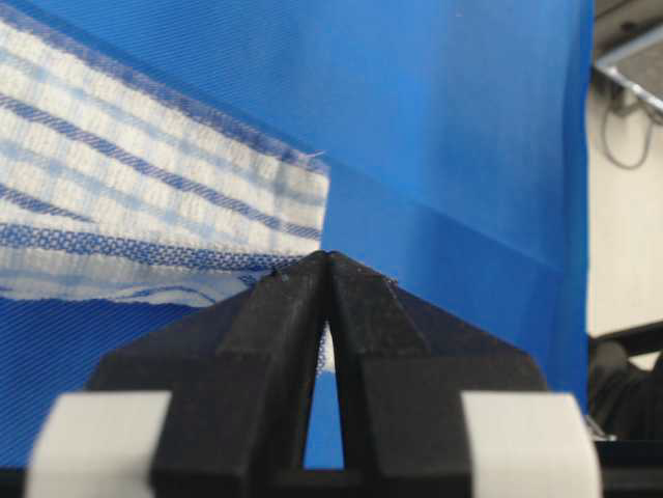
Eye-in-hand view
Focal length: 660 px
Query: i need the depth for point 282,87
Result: about 28.5 centimetres
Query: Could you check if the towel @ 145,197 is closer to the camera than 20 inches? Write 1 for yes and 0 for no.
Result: 1
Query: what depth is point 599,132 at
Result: about 178.7 centimetres
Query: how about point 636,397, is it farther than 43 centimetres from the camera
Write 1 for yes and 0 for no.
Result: 1
